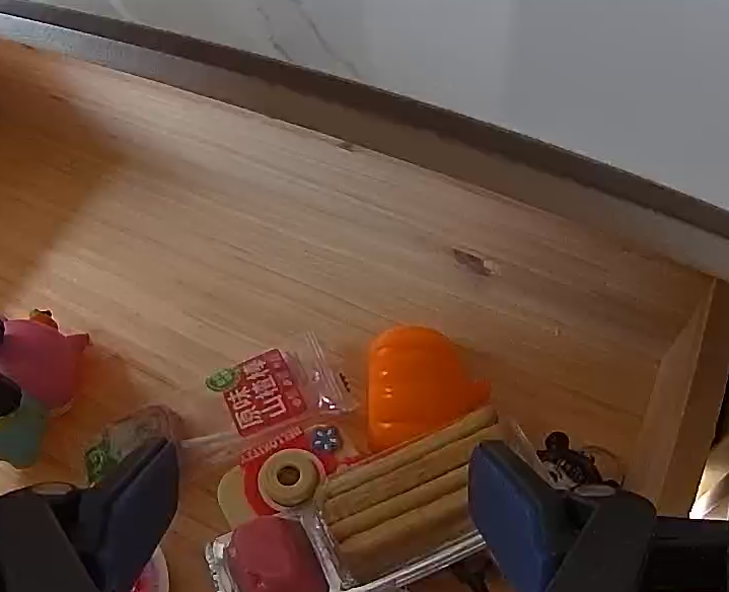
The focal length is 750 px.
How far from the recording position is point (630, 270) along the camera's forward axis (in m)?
0.262

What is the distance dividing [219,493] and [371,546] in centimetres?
6.6

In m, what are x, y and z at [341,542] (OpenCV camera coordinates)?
(-0.007, 0.077, 0.227)

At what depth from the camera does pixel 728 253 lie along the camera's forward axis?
14.0 centimetres

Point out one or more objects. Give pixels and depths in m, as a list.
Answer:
- cracker tray (363, 522): 0.230 m

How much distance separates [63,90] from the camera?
1.108ft

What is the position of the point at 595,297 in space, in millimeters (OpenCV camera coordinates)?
(89, 1, 283)

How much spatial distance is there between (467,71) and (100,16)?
93 mm

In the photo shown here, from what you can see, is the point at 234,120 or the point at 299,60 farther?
the point at 234,120

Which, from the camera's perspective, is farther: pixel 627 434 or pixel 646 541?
pixel 627 434

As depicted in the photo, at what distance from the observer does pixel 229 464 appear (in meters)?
0.273

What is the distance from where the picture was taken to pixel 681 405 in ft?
0.744

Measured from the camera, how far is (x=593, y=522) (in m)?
0.084

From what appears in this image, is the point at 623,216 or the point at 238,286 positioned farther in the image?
the point at 238,286

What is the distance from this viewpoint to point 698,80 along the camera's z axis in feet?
0.500

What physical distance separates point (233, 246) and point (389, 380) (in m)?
0.100

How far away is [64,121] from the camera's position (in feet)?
1.173

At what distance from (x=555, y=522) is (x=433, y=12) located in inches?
4.73
